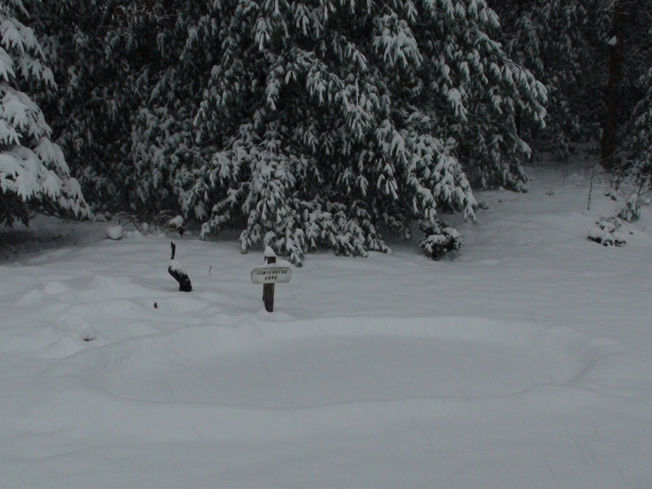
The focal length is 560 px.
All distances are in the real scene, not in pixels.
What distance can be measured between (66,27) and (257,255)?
19.4 feet

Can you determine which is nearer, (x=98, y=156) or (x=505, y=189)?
(x=98, y=156)

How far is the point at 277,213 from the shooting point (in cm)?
791

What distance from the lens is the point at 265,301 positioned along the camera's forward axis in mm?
5725

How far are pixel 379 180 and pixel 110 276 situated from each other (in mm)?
3950

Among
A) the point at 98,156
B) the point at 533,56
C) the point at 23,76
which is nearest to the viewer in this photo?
the point at 23,76

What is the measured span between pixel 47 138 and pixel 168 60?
3.42 metres

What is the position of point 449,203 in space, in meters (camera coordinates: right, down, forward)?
(1.97, -0.65, 9.02)

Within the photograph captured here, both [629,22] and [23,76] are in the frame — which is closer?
[23,76]

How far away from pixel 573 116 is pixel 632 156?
189 centimetres

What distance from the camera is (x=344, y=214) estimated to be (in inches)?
339

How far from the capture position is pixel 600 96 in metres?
17.0

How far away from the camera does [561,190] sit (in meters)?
12.9

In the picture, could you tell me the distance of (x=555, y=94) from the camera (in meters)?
14.5

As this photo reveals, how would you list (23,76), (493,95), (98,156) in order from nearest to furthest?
(23,76) < (493,95) < (98,156)

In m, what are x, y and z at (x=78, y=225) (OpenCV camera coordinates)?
(-4.73, -0.36, 10.63)

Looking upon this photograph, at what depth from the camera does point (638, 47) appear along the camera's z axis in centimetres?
1501

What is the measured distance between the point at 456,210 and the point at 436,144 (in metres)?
1.77

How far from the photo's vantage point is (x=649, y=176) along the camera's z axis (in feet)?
40.6

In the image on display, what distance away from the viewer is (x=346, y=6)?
8084mm

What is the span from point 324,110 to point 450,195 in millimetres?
2329

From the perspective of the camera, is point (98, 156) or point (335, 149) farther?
point (98, 156)

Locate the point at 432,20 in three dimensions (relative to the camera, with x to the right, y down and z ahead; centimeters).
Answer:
(159, -337, 851)
